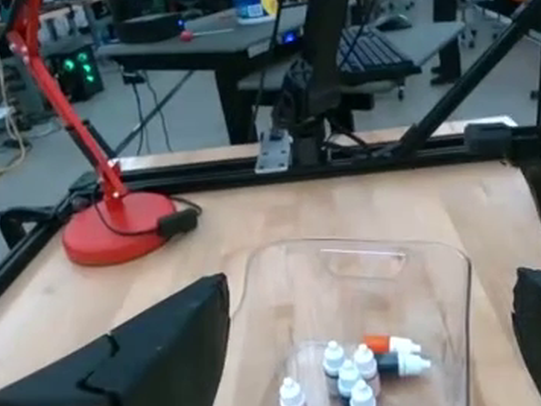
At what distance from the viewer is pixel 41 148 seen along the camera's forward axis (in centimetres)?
366.4

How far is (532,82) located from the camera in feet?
10.376

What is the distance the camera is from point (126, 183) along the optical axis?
78.9cm

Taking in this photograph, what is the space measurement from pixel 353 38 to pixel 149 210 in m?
0.657

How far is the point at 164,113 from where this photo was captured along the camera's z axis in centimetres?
361.3

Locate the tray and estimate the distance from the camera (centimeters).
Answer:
[356,317], 45.8 centimeters

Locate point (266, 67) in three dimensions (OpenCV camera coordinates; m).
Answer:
(-0.005, -0.274, 1.000)

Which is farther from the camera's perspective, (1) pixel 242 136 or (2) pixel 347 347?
(1) pixel 242 136

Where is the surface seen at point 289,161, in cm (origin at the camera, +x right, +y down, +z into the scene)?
(3.1, -6.2, 75.1)

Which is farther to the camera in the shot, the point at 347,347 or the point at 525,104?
the point at 525,104

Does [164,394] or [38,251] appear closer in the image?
[164,394]

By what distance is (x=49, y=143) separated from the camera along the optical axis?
374.4 centimetres

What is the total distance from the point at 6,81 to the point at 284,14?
11.241 ft

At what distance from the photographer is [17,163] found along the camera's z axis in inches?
135.96

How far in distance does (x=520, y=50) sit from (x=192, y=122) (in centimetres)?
270.3

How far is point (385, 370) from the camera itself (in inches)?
15.09

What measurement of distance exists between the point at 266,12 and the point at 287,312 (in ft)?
3.062

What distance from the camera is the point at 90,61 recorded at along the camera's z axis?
459.2 centimetres
